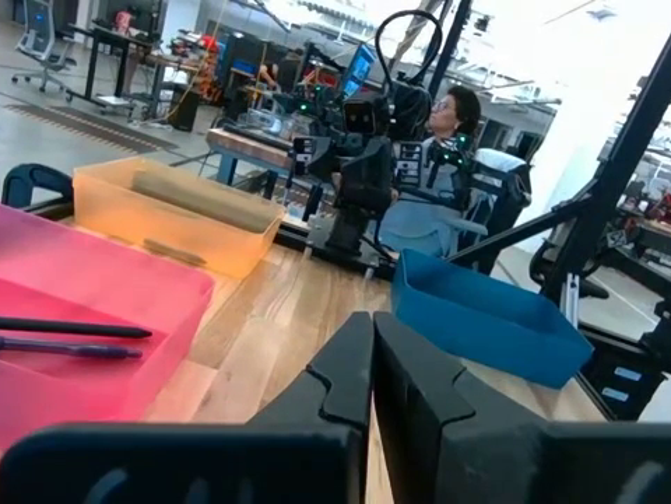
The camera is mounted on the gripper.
Input: camera-to-point column 460, row 258 minus camera-to-point column 206, row 287 (inches)? Roughly is fine. Just the number.
Output: 14
Input: I want the one farther from the camera, point column 181, row 149 or point column 411, row 475.
Output: point column 181, row 149
Input: Please determine how far apart point column 428, row 259 and point column 334, row 410 are. Use inches. Roughly is fine. Just the number.
Output: 27
Input: Less than 22 inches from the camera: is that where point column 428, row 259 is? Yes or no?
Output: no
Input: Is point column 334, row 410 at less than 2 inches from the camera? Yes or no?
Output: no
Input: Point column 281, row 451 is how far from point column 181, row 149 (inches)? Roughly is fine. Just the number.
Output: 186
